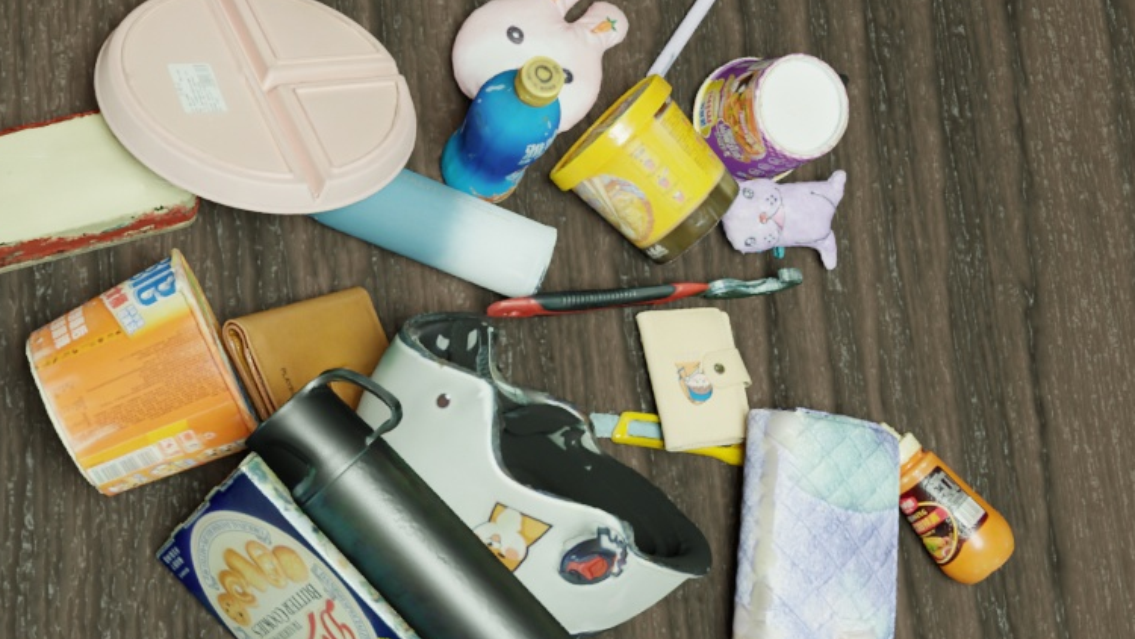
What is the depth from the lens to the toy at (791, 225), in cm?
115.6
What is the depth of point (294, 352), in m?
0.98
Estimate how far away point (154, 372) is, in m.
0.89
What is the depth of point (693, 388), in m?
1.11
